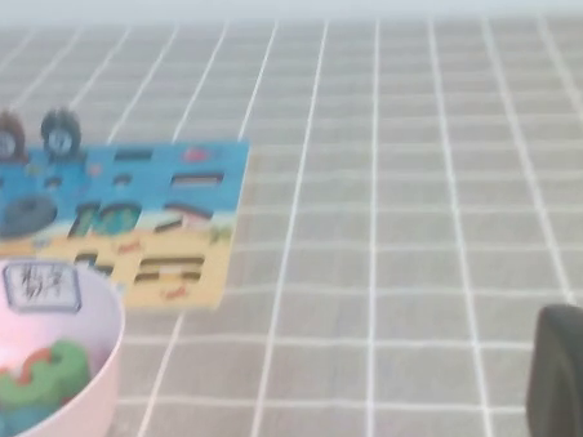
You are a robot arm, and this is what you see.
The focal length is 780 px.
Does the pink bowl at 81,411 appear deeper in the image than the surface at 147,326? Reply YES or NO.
NO
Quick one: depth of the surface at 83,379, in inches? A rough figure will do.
around 13 in
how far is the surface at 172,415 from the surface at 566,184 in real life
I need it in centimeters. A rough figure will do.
around 27 cm
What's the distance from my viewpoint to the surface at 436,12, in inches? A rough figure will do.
around 28 in
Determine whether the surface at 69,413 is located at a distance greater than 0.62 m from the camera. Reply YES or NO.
NO
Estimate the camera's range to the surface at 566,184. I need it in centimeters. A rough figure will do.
around 47 cm
